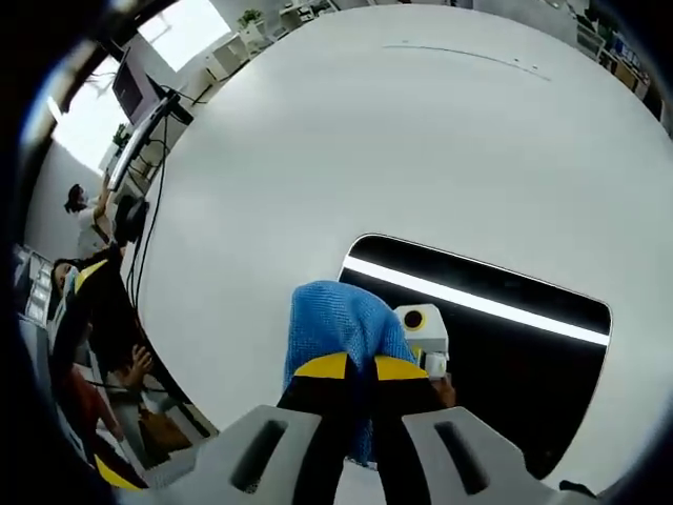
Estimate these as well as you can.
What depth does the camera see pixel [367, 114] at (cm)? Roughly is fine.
about 20 centimetres
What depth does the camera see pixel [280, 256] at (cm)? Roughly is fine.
about 17 centimetres
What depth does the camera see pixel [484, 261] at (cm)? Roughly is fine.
about 13 centimetres
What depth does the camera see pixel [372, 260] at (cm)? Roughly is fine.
about 15 centimetres
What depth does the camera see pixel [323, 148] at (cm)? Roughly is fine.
about 19 centimetres
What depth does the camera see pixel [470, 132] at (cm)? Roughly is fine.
about 16 centimetres
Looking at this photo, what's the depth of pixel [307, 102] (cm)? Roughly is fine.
about 23 centimetres
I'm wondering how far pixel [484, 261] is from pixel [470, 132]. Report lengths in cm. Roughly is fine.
about 13 centimetres
